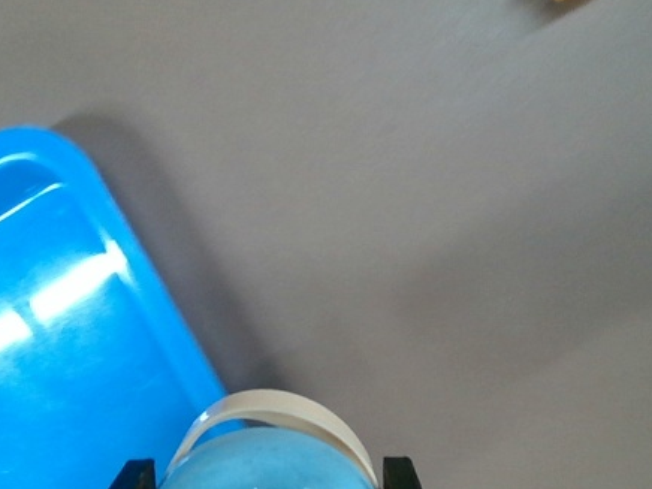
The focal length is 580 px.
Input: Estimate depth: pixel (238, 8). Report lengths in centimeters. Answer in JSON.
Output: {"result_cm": 25.9}
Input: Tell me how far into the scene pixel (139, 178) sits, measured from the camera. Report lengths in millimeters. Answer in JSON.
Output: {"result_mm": 272}
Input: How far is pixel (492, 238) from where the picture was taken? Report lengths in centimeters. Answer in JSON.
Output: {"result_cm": 26.4}
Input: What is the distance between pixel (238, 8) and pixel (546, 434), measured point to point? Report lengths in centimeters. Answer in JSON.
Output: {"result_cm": 24.3}
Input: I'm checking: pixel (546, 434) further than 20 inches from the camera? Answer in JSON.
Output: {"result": false}
